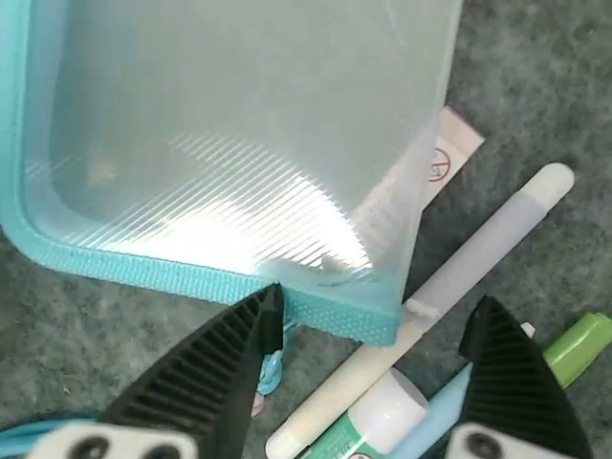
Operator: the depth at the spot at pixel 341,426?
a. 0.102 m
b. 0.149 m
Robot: b.
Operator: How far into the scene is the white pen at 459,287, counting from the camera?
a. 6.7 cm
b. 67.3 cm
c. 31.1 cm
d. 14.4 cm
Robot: d.
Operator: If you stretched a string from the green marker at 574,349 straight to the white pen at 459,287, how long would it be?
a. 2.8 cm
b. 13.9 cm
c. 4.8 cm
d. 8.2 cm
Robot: c.
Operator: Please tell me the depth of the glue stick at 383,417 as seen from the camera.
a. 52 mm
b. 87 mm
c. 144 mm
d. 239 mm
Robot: c.
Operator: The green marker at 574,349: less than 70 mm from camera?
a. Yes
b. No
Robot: b.
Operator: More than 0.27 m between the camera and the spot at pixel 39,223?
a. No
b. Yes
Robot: a.
